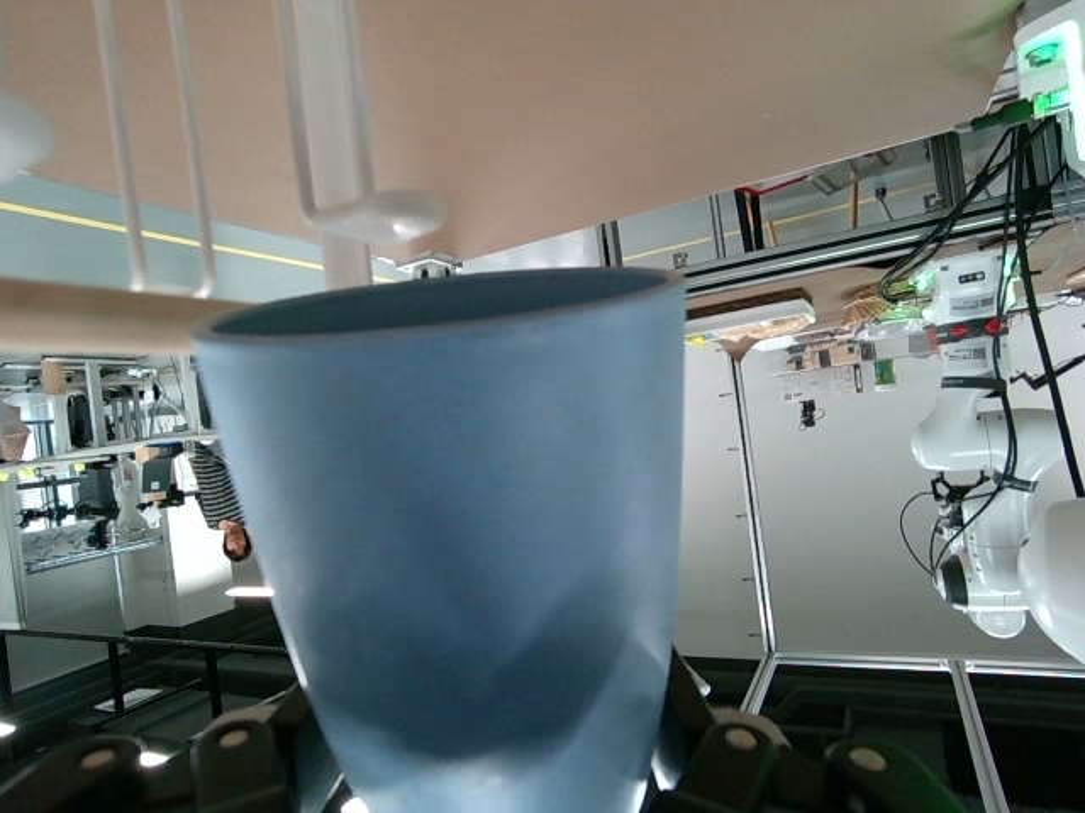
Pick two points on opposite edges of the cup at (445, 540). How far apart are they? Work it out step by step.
Actual size ≈ 6.4 cm
Opposite edges: (253, 540), (677, 540)
Apparent size = 677 − 253 = 424 px
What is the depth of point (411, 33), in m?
0.324
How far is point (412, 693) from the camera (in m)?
0.094
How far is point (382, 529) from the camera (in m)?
0.083
